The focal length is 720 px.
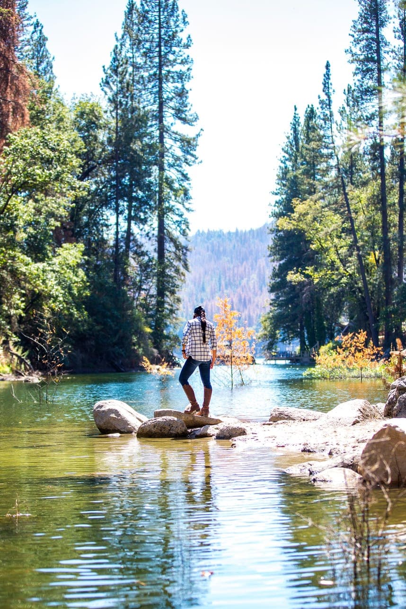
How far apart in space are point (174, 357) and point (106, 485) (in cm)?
4310

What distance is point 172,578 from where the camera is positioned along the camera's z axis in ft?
13.4

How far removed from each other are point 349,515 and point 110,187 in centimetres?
4686

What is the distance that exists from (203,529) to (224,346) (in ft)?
66.1

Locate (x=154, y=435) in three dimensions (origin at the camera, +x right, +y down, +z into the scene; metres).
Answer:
(-0.76, 2.08, 11.47)

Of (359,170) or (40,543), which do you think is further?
(359,170)

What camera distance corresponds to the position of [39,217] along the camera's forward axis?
32094mm

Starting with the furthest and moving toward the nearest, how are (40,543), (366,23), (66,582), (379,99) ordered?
(366,23)
(379,99)
(40,543)
(66,582)

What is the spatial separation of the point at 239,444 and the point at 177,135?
45.4 m

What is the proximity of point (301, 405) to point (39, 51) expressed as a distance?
144 ft

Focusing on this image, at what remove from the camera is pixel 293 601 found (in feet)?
12.2

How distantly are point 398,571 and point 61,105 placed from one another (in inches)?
1765

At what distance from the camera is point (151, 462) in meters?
8.47

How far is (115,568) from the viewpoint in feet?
14.0

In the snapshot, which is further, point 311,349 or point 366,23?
point 311,349

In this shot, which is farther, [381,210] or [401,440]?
[381,210]

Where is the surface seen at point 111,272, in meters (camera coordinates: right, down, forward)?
(-6.27, -2.21, 49.66)

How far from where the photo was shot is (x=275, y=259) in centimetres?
6669

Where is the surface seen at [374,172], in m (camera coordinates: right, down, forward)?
(10.06, -7.74, 42.47)

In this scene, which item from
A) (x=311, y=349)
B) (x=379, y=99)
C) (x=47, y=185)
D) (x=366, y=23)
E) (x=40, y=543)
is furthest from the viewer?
(x=311, y=349)

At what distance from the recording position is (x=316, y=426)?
10633 mm

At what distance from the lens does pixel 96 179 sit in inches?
2013

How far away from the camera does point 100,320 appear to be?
44625 mm
